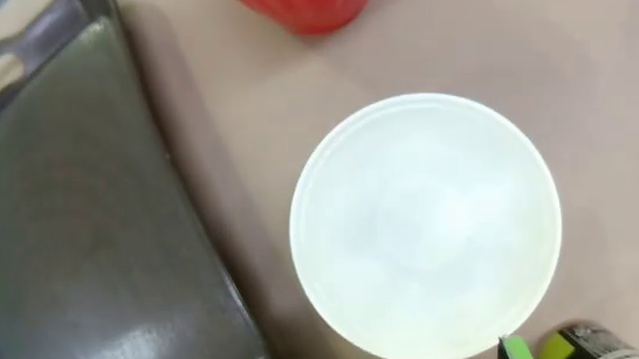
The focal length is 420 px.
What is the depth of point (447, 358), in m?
0.17
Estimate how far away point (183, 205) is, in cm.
22.4
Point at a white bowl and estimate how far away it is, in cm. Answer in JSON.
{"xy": [447, 160], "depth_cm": 16.9}
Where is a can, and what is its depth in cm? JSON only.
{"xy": [582, 353], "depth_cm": 17.0}
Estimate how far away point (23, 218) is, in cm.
23.7
